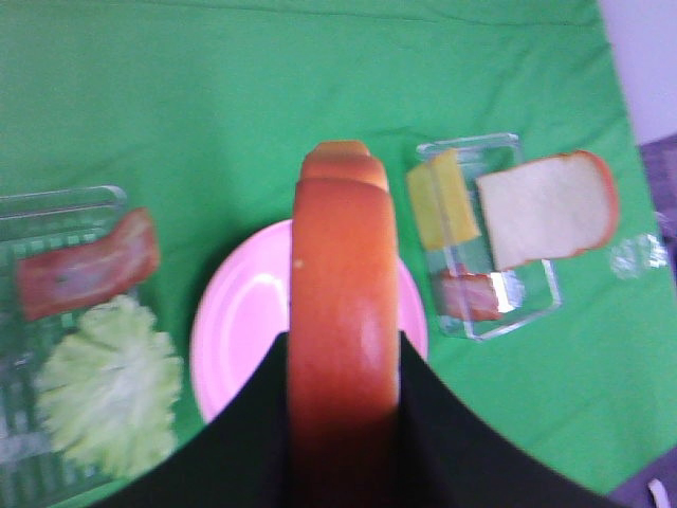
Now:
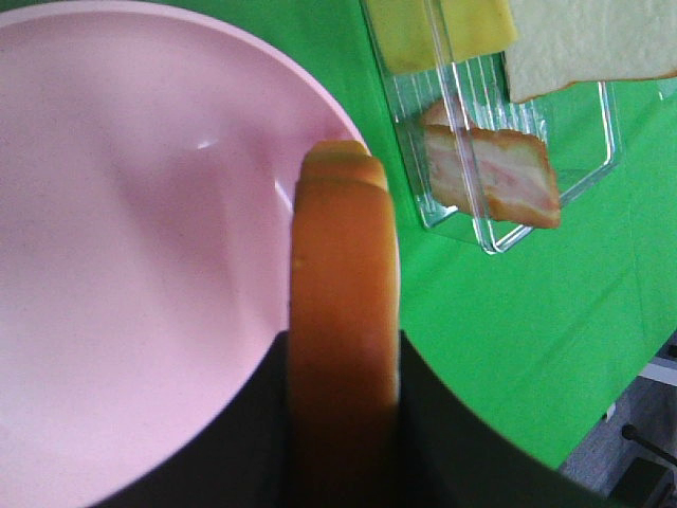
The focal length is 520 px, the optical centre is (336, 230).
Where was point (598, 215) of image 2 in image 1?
[570, 350]
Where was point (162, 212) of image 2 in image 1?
hidden
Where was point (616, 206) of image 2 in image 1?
[586, 347]
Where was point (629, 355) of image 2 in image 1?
[613, 464]
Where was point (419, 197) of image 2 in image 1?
[442, 317]
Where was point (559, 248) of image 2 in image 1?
[540, 366]
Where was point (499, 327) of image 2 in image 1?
[498, 409]
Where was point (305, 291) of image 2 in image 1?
moved
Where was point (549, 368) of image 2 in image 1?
[540, 452]
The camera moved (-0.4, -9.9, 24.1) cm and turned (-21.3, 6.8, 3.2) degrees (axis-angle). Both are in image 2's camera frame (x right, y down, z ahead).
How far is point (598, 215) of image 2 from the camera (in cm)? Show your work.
Same point in image 1: (570, 350)
Lens distortion: small
Corrected for the turn = (570, 350) rotated by (21.3, -6.8, -3.2) degrees = (497, 142)
Shift in x = 497 - 598 = -101 px
Pixels from centre = 497 - 336 = 161 px
Depth = (focal length × move right - pixels from centre × move ahead) / shift = (520 × (-0.4) - 161 × 24.1) / (-101) = (-208 - 3880.1) / (-101) = -4088.1 / (-101) = 40.5 cm
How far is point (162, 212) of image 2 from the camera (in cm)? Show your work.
Same point in image 1: hidden, so can't triangulate
Depth ≈ 19.9 cm
